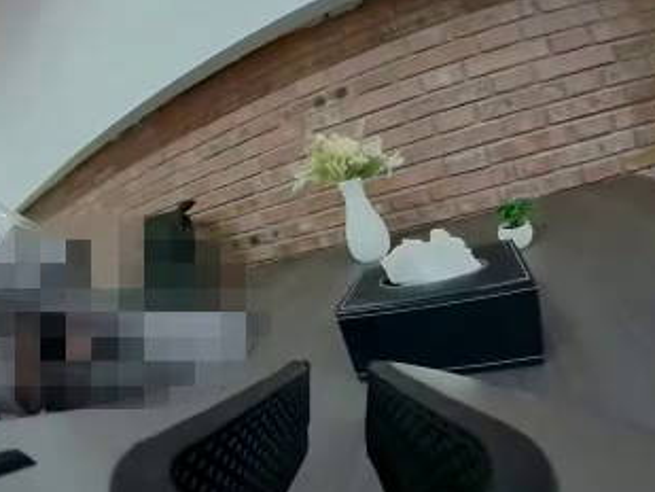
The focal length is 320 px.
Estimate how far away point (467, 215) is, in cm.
86.4
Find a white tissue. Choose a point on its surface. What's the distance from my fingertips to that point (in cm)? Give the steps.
Where the fingertips would meet: pixel (319, 354), depth: about 10.7 cm
White tissue: pixel (441, 259), depth: about 33.9 cm
Forward = object depth - fingertip depth = 33.9 - 10.7 = 23.2 cm
Right of the fingertips: about 11.9 cm
Down from the fingertips: about 0.8 cm
Straight-line distance = sqrt(forward^2 + right^2 + down^2) = sqrt(23.2^2 + 11.9^2 + 0.8^2) = 26.1 cm
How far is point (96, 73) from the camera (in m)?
1.01
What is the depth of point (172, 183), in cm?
115.8
